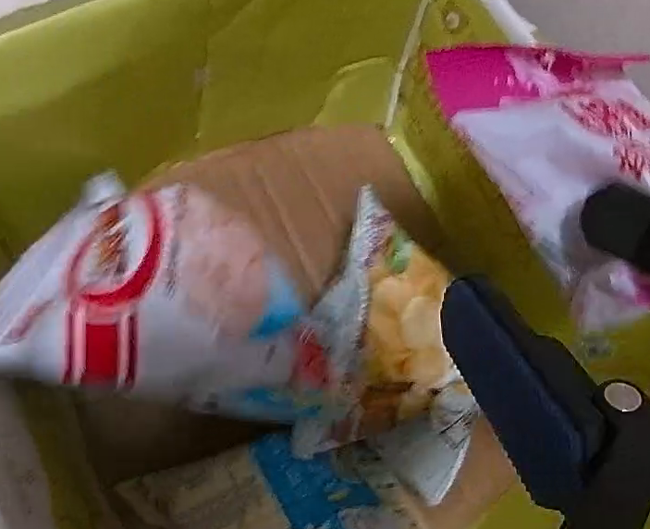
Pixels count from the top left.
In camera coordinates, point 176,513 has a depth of 8.8 in.
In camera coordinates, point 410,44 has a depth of 11.6 in.
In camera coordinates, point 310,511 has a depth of 8.5 in.
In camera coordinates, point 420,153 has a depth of 12.4 in.
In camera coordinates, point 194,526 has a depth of 8.5 in.
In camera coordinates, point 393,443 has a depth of 9.3 in.
